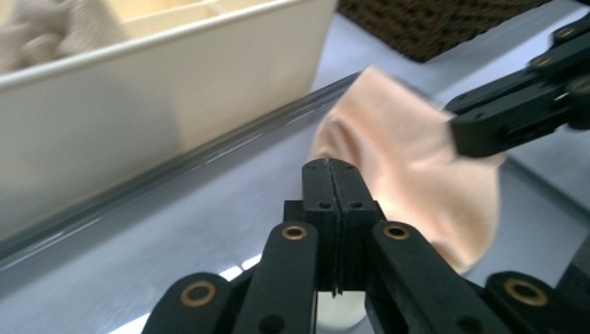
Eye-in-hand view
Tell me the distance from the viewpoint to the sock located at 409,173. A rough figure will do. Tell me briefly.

Looks like 13 centimeters.

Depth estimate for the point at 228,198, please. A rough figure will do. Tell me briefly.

The camera is 16 centimeters from the point at 228,198.

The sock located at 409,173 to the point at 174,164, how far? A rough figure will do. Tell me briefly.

Straight line: 12 centimeters.

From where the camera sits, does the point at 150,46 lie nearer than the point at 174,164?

Yes

